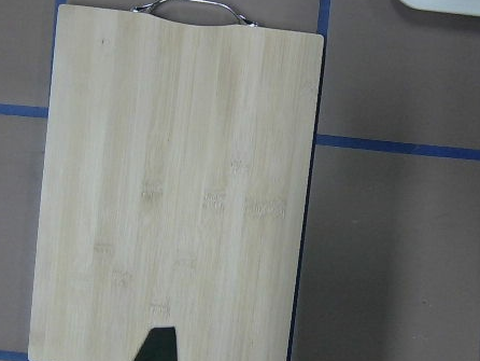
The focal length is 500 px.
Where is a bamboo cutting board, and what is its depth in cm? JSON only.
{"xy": [181, 125], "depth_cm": 45.6}
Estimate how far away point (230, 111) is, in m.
0.46
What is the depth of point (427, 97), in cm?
46.9
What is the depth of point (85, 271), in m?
0.47
